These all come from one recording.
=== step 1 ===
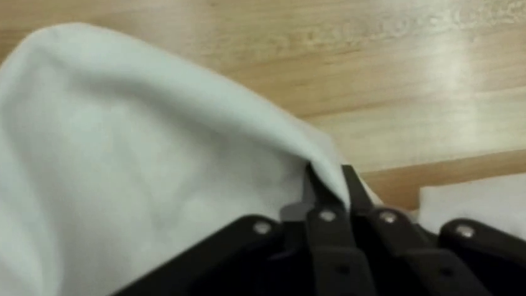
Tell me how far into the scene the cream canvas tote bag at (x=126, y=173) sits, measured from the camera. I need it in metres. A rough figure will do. Maybe 0.19 meters.
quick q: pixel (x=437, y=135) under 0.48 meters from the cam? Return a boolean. True
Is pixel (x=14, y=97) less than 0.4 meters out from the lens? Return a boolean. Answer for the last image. True
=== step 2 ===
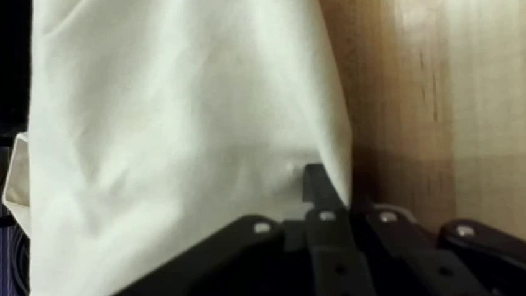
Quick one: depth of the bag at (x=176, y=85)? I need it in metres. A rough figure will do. Looks like 0.18 meters.
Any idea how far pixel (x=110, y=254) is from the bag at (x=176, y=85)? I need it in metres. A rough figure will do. About 0.07 meters.
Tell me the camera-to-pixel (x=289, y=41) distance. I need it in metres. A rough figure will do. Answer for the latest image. Somewhere near 0.16 meters.
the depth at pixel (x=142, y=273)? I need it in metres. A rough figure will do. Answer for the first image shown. Estimated at 0.19 meters.
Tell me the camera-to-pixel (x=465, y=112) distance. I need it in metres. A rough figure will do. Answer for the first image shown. Looks like 0.20 meters.
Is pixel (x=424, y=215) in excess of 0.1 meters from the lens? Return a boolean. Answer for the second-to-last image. True
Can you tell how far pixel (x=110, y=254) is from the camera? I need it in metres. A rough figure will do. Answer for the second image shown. I'd estimate 0.18 meters.
